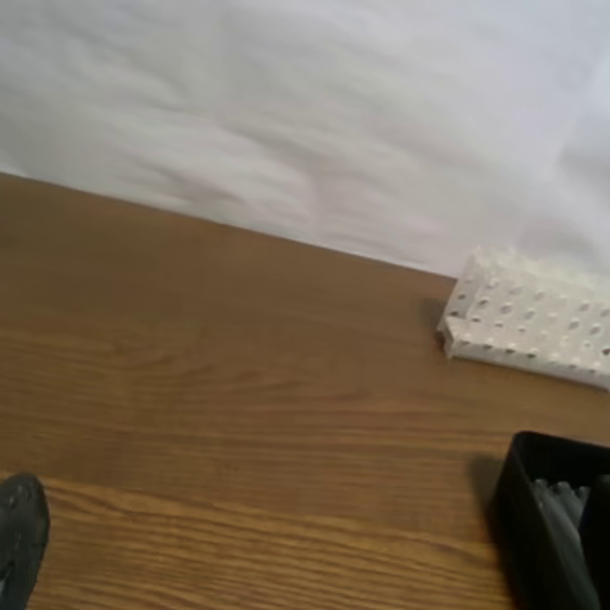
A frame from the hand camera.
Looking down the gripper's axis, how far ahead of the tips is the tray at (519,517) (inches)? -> about 6.7 inches
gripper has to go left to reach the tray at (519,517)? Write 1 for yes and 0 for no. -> 0
